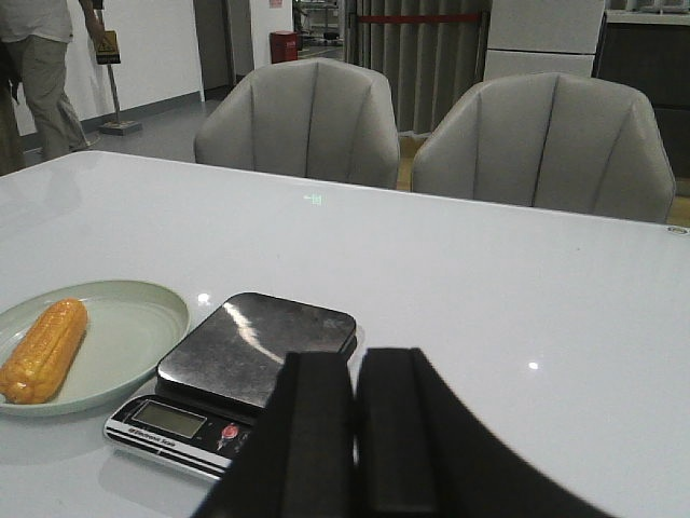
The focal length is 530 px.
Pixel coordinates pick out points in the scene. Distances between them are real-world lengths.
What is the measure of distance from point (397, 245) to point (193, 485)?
1.415 feet

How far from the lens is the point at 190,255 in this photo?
2.314ft

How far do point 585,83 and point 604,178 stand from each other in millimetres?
202

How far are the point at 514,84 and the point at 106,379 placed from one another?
0.98 metres

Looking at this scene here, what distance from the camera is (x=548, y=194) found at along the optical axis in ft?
3.67

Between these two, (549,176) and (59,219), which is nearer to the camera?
(59,219)

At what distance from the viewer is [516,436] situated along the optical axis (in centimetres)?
42.4

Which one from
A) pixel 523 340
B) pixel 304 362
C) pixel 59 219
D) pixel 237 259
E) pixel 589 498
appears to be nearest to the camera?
pixel 304 362

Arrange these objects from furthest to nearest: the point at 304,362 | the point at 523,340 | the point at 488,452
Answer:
1. the point at 523,340
2. the point at 304,362
3. the point at 488,452

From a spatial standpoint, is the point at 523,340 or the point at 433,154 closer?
the point at 523,340

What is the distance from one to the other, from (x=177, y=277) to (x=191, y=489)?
31.8 cm

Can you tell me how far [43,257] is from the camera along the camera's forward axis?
2.304 feet

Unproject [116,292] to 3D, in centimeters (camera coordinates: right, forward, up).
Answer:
(-24.4, 57.9, -5.1)

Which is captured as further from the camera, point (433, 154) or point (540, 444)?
point (433, 154)

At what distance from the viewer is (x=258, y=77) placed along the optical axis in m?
1.27

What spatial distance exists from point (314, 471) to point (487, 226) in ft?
2.47

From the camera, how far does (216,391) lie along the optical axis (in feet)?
1.35

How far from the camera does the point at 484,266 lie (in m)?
0.68

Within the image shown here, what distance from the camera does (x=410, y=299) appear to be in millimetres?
606

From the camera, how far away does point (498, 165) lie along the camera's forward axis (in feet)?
3.73

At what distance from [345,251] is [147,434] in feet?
1.24

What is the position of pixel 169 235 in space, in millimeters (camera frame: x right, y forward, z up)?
(-246, 761, 15)

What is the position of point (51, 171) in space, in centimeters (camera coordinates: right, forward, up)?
(-55.4, 102.1, 14.4)
